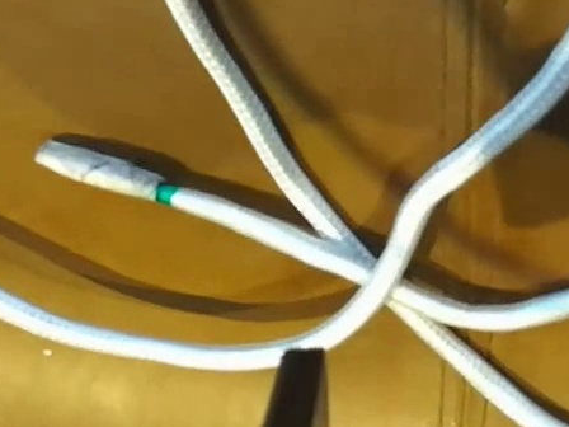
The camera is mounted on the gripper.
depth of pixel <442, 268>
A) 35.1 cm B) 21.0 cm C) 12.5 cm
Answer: B)
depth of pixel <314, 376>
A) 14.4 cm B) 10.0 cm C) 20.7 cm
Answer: A)
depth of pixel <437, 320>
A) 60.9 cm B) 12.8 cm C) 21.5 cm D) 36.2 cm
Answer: C)
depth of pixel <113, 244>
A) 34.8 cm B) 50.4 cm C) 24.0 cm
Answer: C)
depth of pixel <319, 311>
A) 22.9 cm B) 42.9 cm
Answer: A)
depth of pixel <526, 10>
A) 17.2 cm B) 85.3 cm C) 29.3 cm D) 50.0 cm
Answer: A)
